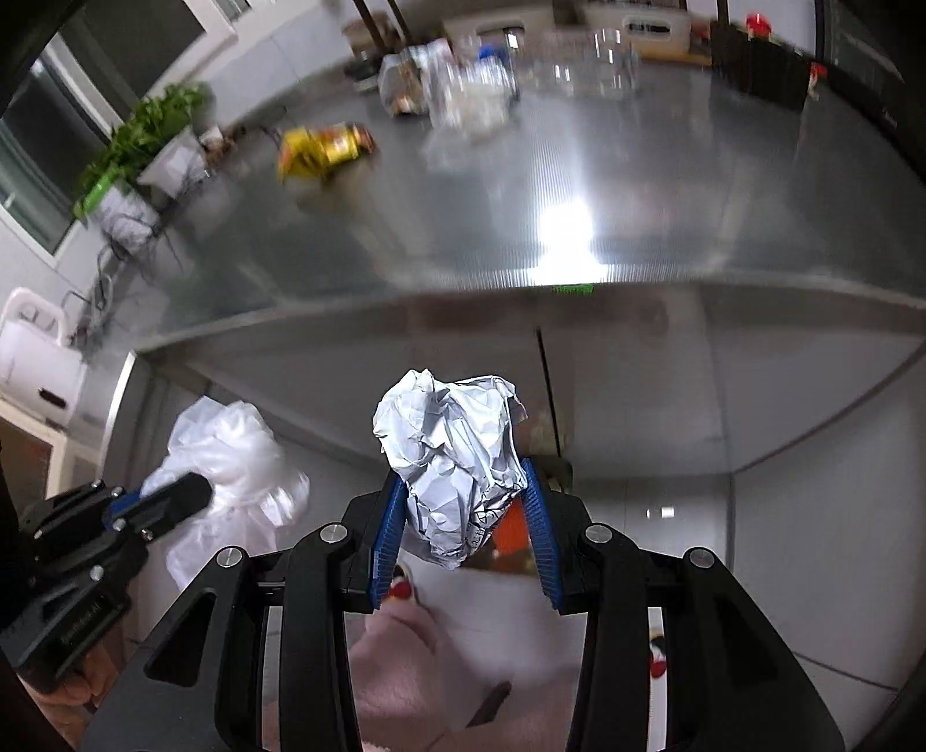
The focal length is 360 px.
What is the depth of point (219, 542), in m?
0.12
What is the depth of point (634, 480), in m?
0.80
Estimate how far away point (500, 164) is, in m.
0.20
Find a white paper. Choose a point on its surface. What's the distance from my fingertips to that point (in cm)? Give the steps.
Where the fingertips would meet: pixel (464, 478), depth ≈ 12.9 cm
White paper: pixel (445, 437), depth ≈ 10.4 cm
Forward = object depth - fingertip depth = 10.4 - 12.9 = -2.5 cm
Right of the fingertips ≈ -0.6 cm
Down from the fingertips ≈ -2.0 cm
Total distance = sqrt(forward^2 + right^2 + down^2) = sqrt((-2.5)^2 + (-0.6)^2 + (-2.0)^2) = 3.3 cm
